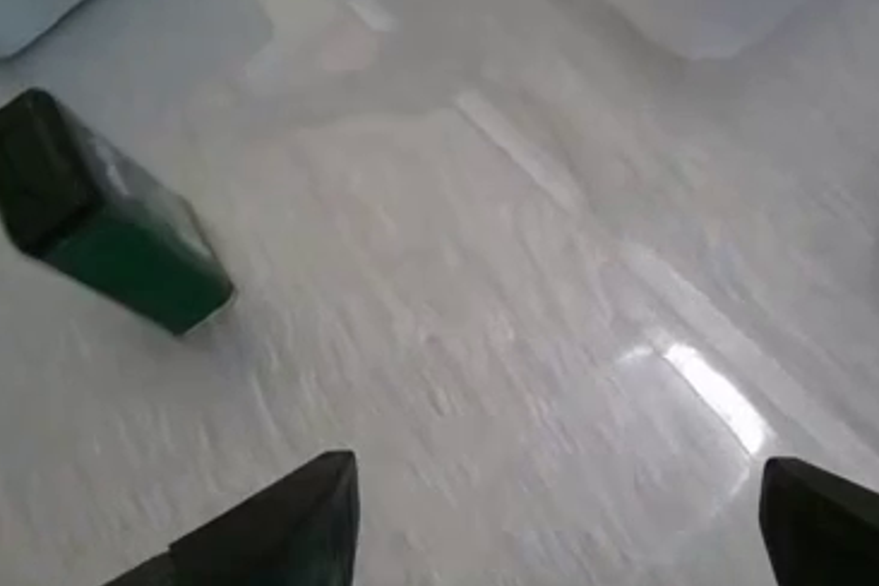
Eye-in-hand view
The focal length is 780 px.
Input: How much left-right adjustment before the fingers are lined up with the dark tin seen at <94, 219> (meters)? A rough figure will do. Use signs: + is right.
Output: -0.13
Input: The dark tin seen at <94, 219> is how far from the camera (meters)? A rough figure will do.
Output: 0.23
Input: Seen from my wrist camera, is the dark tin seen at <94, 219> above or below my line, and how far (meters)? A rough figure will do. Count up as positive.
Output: 0.01
